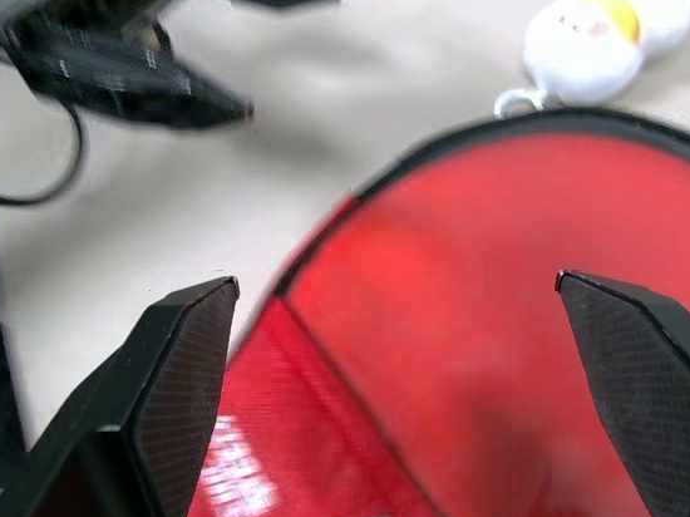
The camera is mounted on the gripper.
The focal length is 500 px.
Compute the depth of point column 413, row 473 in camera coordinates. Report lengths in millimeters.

145 mm

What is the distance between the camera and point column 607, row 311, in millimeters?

86 mm

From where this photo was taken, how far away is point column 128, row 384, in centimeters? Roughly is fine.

6 cm

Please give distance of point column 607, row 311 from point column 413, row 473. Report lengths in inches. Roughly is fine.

3 in

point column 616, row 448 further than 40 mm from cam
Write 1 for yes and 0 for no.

1

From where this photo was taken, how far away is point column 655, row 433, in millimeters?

73 mm

